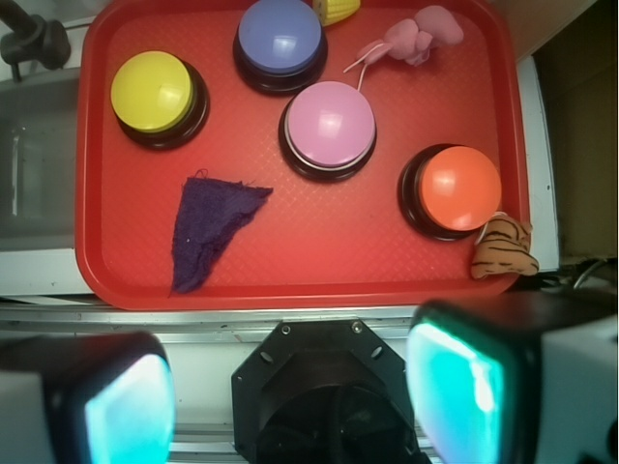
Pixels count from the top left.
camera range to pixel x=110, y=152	29.4 centimeters
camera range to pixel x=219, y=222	27.3 centimeters
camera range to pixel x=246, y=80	29.8 centimeters
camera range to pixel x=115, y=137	29.5 centimeters
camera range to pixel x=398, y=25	27.1 centimeters
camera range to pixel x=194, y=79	27.4 centimeters
